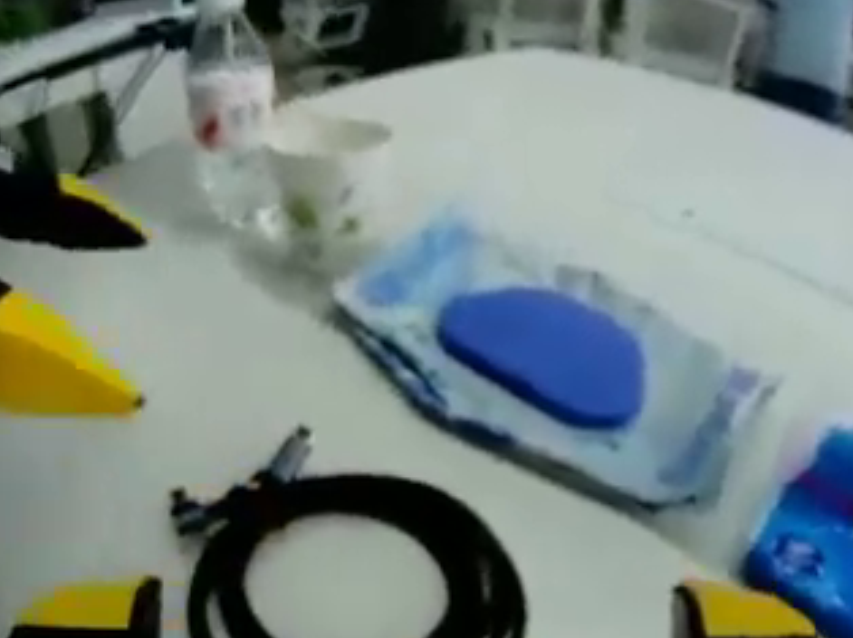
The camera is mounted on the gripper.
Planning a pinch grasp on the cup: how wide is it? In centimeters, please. 5.7 cm
